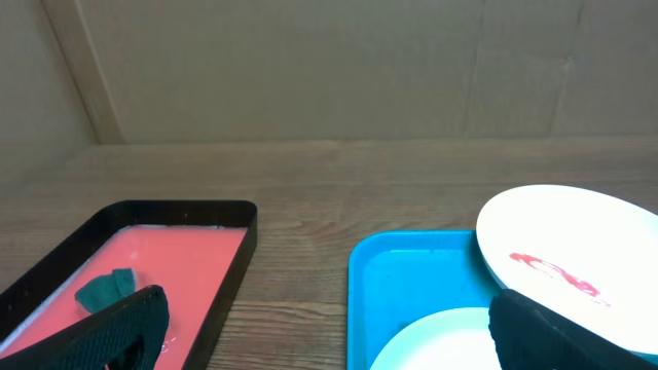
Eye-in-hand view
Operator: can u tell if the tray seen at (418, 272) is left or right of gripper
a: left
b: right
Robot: b
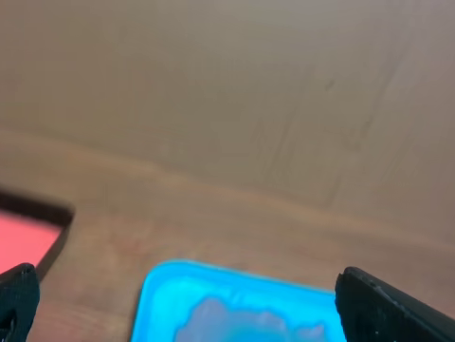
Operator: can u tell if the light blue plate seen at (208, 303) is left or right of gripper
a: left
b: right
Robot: b
